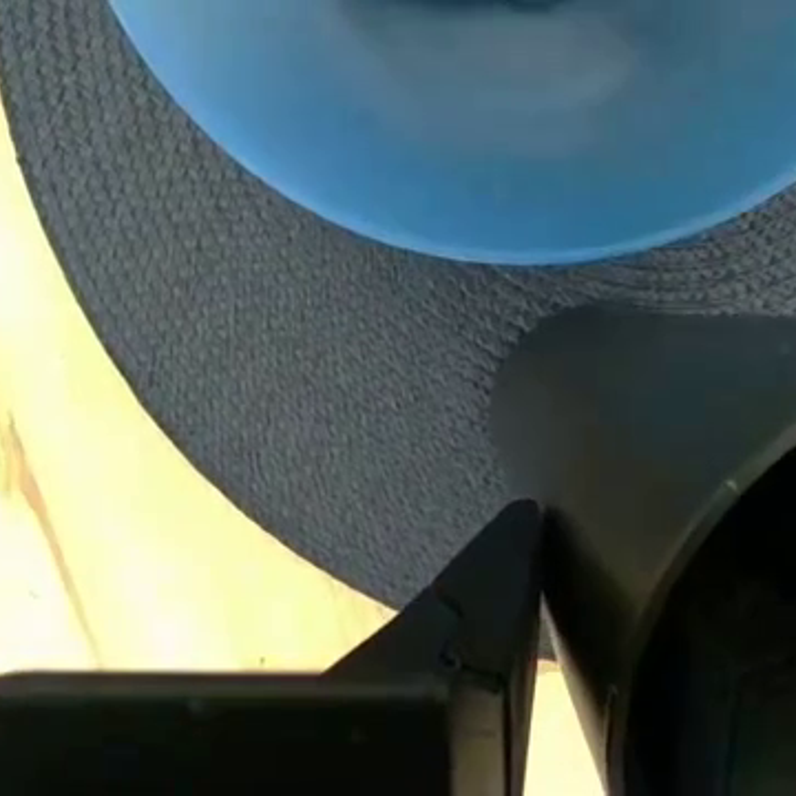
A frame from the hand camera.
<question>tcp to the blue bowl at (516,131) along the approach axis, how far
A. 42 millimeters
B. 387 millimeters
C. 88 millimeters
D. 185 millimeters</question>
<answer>C.</answer>
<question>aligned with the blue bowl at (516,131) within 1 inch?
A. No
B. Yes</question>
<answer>A.</answer>
